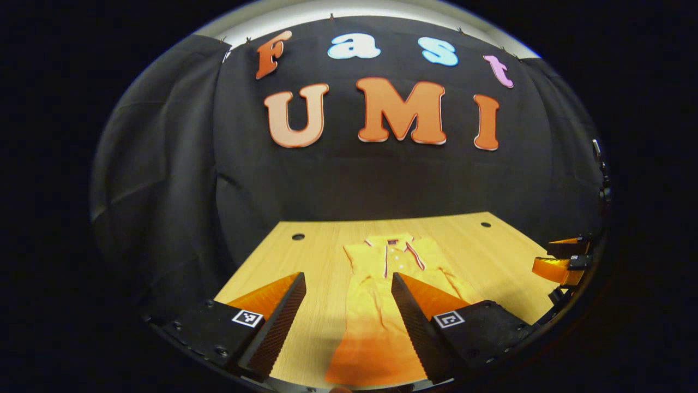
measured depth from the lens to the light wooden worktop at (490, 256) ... 0.409 m
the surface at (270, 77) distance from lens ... 0.579 m
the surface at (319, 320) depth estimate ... 0.289 m
